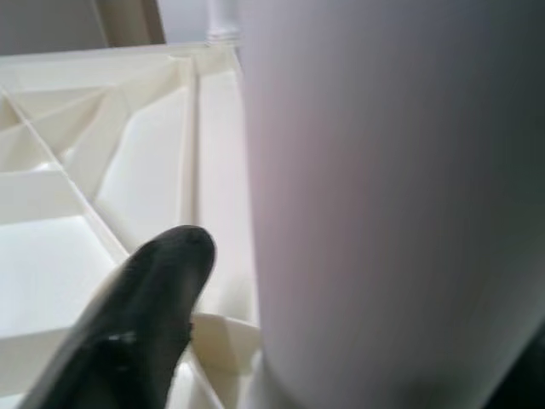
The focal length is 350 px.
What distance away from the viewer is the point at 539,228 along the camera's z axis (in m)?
0.04

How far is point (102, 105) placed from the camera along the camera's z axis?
281 millimetres

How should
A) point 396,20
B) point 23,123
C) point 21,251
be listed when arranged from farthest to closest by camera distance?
point 23,123 > point 21,251 > point 396,20

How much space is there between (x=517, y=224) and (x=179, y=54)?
382 mm

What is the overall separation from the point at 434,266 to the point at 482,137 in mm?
19

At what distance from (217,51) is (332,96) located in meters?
0.37

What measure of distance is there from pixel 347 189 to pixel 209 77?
332 mm

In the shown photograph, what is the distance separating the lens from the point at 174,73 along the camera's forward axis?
1.131ft

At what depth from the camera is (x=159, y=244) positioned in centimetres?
7.6

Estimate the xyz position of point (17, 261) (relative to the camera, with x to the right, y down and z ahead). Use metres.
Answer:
(-0.111, 0.026, 0.148)

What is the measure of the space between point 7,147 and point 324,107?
254 millimetres

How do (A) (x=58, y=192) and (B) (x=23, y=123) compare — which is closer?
(A) (x=58, y=192)

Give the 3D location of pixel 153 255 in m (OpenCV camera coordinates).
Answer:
(-0.025, 0.012, 0.072)

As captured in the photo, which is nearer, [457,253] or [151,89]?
[457,253]

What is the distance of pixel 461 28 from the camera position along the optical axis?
0.03 meters

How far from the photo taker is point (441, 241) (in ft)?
0.15

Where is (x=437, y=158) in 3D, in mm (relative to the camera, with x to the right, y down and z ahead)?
(19, -5, 40)

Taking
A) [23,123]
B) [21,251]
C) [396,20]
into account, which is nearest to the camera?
[396,20]

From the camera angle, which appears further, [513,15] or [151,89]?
[151,89]

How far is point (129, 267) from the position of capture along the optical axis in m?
0.07

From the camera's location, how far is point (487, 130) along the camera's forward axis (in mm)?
38

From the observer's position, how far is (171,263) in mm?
74

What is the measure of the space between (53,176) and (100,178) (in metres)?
0.04
